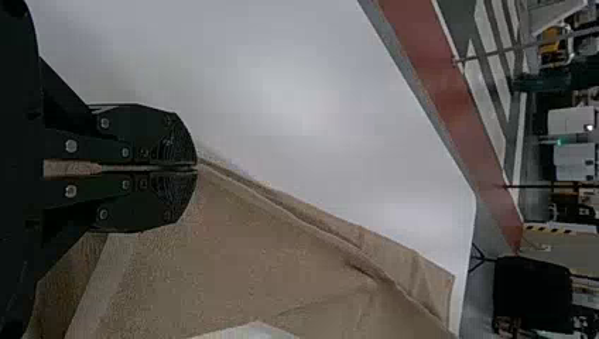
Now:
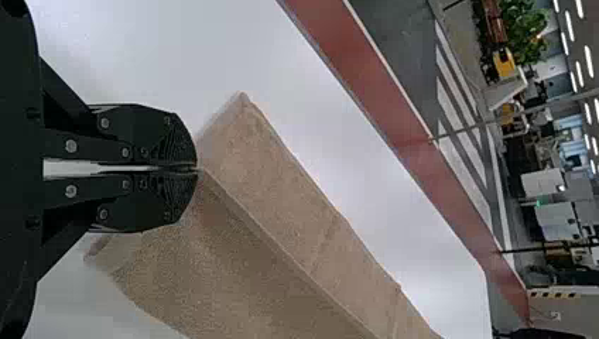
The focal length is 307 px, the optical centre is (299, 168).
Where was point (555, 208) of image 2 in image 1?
[576, 148]
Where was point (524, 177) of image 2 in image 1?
[552, 113]
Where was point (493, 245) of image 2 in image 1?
[500, 178]
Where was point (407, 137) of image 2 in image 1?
[429, 57]
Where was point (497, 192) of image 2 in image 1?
[519, 127]
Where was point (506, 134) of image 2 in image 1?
[545, 64]
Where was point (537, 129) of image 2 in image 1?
[582, 60]
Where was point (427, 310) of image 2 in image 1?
[398, 226]
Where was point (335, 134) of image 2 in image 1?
[306, 14]
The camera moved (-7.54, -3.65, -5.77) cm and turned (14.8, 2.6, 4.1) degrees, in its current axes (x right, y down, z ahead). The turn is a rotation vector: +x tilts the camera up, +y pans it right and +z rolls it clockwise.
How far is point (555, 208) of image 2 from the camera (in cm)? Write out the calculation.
Same point in image 1: (576, 148)
Lens distortion: small
With the camera's turn undone = (576, 148) rotated by (-14.8, -2.6, -4.1) degrees = (555, 208)
Shift in x = 555 - 555 = 0 px, too small to triangulate
Depth ≈ 747.4 cm
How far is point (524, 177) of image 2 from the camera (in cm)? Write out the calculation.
Same point in image 1: (552, 113)
Lens distortion: small
With the camera's turn undone = (552, 113) rotated by (-14.8, -2.6, -4.1) degrees = (523, 177)
Shift in x = 523 - 524 = -1 px, too small to triangulate
Depth ≈ 725.8 cm
